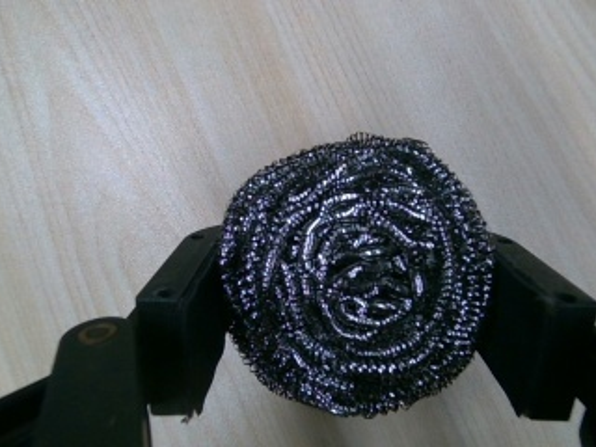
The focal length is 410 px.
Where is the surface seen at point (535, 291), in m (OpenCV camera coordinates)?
(0.039, 0.011, 0.066)

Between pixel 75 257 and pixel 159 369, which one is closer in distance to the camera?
pixel 159 369

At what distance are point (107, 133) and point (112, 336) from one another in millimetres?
83

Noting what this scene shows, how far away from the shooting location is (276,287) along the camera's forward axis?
6.5 cm

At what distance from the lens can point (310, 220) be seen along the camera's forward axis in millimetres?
64

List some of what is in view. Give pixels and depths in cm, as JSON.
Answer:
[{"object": "round steel-wool scourer", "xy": [356, 270], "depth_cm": 6.2}]

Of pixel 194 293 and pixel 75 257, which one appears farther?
pixel 75 257

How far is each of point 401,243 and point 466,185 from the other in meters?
0.069

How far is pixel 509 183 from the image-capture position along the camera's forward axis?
0.119m

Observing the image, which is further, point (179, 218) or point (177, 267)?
point (179, 218)

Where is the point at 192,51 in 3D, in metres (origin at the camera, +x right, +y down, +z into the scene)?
(-0.032, -0.053, 0.125)

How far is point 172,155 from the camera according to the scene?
12.4 cm

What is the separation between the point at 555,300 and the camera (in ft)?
0.204

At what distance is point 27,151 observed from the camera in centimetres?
12.7

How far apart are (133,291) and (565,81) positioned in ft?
0.475

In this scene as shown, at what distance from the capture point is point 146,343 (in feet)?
0.213

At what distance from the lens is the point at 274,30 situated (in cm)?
12.4
